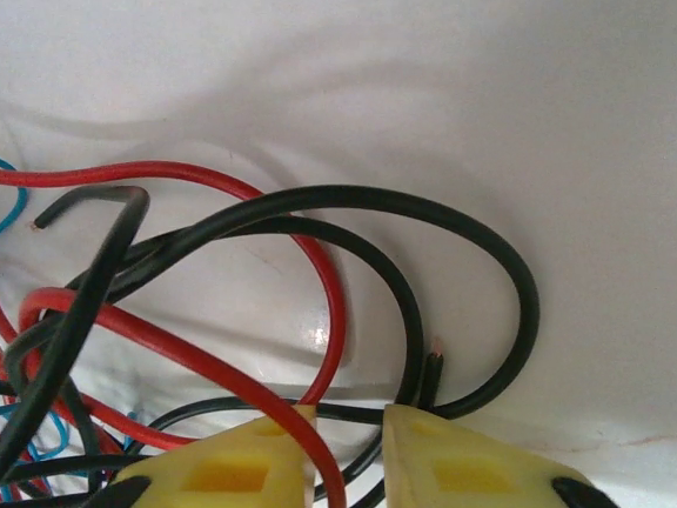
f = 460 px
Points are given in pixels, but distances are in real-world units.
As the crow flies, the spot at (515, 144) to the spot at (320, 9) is 4 cm.
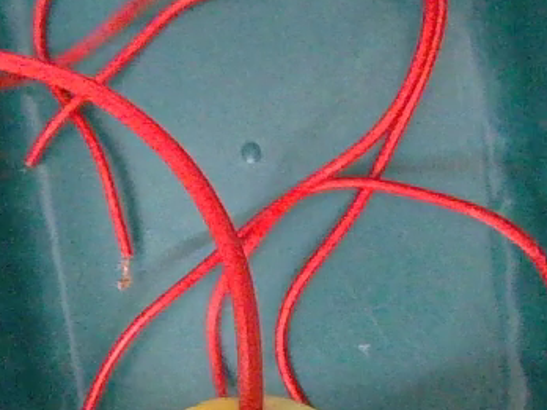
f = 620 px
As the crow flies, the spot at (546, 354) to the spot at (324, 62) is 10 cm.
